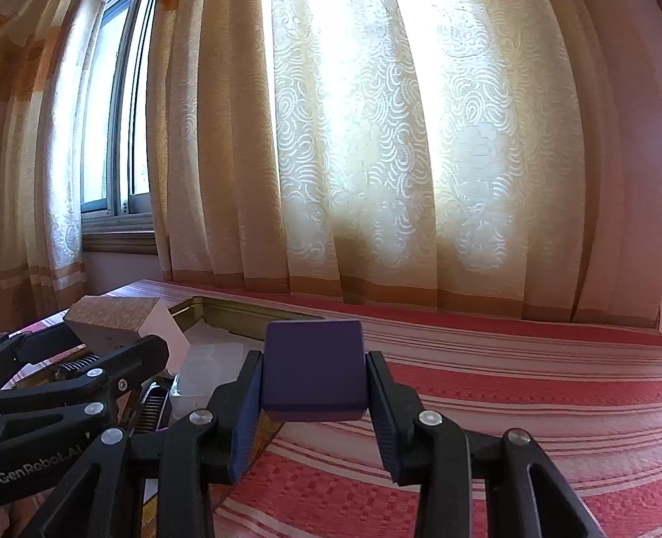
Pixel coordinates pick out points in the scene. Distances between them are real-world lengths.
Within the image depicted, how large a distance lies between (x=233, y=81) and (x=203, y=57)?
106mm

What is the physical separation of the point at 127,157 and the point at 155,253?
0.398 meters

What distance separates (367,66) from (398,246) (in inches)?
11.53

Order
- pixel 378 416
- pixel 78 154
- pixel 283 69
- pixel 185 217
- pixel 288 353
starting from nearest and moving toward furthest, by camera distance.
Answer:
1. pixel 378 416
2. pixel 288 353
3. pixel 283 69
4. pixel 185 217
5. pixel 78 154

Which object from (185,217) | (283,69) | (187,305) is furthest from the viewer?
(185,217)

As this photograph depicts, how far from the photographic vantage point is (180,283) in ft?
2.010

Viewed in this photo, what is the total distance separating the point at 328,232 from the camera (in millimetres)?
492

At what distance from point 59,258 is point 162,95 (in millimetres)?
591

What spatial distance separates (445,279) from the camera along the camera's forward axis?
1.557 feet

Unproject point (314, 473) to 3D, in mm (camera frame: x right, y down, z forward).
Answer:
(-10, 145, 182)

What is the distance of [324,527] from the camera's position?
136 millimetres

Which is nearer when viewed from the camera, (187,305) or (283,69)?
(187,305)

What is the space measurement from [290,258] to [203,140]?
0.278 meters

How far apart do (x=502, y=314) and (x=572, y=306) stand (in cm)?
14.1

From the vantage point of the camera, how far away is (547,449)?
0.177 metres

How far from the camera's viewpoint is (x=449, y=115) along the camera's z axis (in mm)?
402

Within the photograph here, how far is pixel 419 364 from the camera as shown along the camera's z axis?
13.04 inches

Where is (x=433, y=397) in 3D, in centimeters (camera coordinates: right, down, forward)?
(10.3, 12.5, 27.0)

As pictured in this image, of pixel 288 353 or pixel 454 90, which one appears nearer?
pixel 288 353

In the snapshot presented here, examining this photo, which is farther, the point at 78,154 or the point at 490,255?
the point at 78,154

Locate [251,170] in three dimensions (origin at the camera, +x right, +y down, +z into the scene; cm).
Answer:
(-13.4, -16.8, 49.0)

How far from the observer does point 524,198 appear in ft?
1.268

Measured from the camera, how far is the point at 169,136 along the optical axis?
0.522 meters
